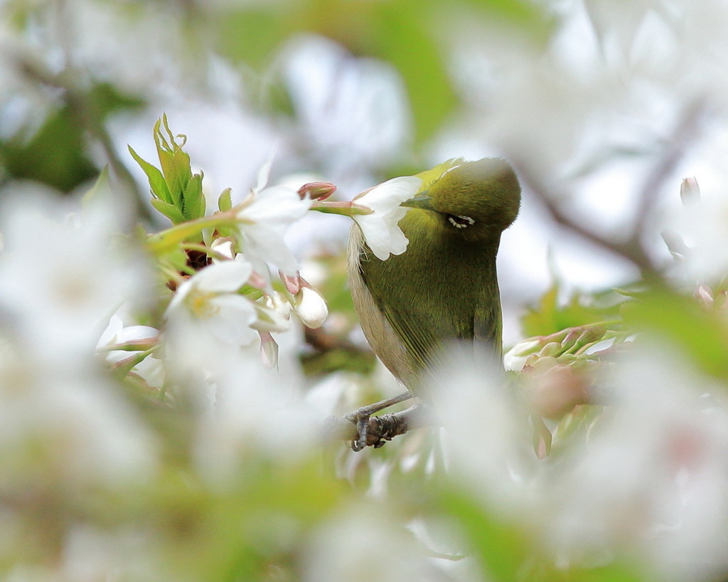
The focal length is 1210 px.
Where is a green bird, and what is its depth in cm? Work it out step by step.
Pixel: (437, 270)
Opposite edges: (392, 372), (490, 158)
Apparent size = sqrt((490 - 392)^2 + (372 - 158)^2) = 235 px
Physical size ≈ 6.8 cm
Distance from the camera = focal length * physical size / apparent size = 1210 * 6.8 / 235 = 35.0 cm
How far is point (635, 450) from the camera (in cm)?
16.8
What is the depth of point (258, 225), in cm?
19.9
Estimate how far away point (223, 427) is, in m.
0.173
